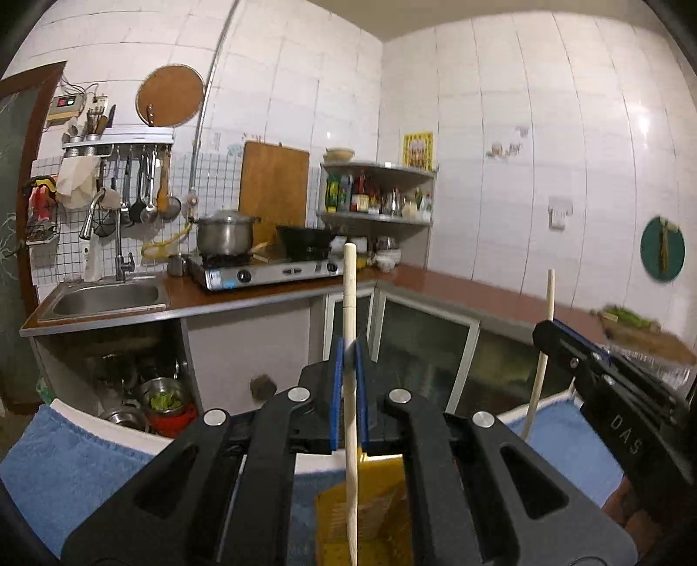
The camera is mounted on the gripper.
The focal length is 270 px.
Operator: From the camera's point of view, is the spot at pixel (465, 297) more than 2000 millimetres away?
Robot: no
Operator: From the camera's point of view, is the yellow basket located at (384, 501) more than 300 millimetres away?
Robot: no
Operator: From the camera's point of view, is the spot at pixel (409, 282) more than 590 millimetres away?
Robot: yes
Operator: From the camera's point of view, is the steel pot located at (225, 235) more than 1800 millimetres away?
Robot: no
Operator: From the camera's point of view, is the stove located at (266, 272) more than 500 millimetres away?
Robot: yes
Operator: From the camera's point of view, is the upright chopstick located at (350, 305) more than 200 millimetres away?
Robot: no
